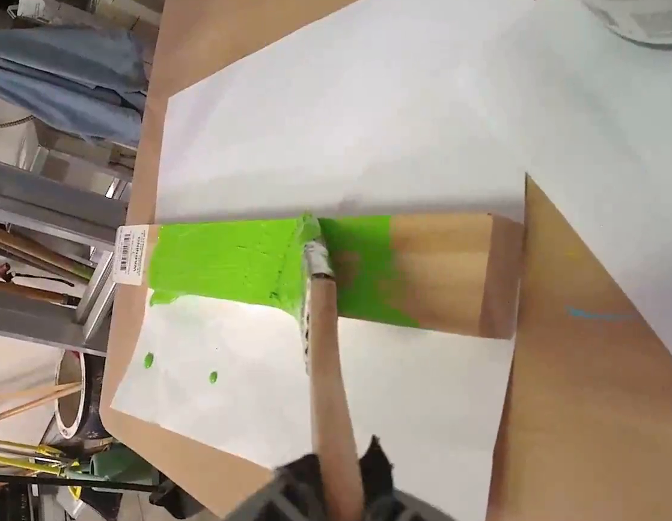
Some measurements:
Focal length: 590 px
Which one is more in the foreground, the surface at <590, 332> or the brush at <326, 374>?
the brush at <326, 374>
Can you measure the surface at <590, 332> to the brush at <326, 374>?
0.080 meters
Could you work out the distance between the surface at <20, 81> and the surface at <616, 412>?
1.198 meters
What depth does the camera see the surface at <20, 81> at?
1.073 meters
